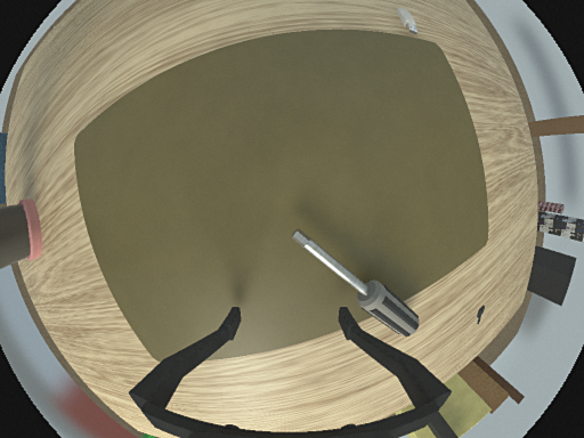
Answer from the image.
Between the spot at pixel x=339, y=389 and the spot at pixel x=254, y=261, the one that lies farther from the camera is the spot at pixel x=339, y=389.
Between the spot at pixel x=440, y=368 and the spot at pixel x=335, y=169, the one that lies farther from the camera is the spot at pixel x=440, y=368.
Between the screwdriver at x=371, y=294 and the spot at pixel x=254, y=362, the one that lies farther from the camera is the spot at pixel x=254, y=362.
The estimated distance from the spot at pixel x=254, y=261 to the screwdriver at x=371, y=294 is 9cm.
The distance from the camera to the spot at pixel x=283, y=317 is 15cm.
Looking through the camera, the spot at pixel x=281, y=290 is about 14cm away.
The estimated distance from the spot at pixel x=283, y=317 to the spot at pixel x=440, y=368 is 32cm.
